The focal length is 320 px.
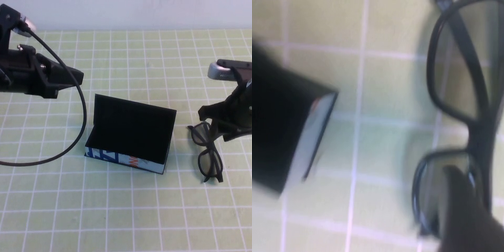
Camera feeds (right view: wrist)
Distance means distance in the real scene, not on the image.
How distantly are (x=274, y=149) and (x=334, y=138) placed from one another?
0.042 metres

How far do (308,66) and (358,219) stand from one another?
10.6cm

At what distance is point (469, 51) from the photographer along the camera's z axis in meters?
0.175

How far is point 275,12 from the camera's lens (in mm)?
194

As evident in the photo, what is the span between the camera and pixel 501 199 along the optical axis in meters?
0.192

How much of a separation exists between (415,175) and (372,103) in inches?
2.01

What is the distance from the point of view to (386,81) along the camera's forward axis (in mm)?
189

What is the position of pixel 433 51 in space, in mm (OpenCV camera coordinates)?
(31, -41, 177)

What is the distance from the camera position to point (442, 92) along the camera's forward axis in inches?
7.24

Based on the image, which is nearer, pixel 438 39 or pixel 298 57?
pixel 438 39

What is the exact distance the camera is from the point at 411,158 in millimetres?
197

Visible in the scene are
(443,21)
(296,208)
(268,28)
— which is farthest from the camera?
(296,208)

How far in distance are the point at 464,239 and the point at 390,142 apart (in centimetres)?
13.0

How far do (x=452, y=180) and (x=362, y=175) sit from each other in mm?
111

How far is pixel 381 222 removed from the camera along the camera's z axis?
212 millimetres

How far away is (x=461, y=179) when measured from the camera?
0.337 ft

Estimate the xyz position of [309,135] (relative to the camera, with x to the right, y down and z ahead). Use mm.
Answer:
(-39, 5, 180)

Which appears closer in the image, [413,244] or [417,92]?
[417,92]

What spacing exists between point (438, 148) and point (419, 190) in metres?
0.029

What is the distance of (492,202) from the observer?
19.3cm

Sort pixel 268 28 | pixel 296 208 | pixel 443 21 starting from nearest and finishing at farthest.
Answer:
pixel 443 21
pixel 268 28
pixel 296 208

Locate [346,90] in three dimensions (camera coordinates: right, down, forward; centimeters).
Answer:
(-1.9, -2.2, 19.5)

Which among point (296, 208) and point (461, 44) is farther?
point (296, 208)
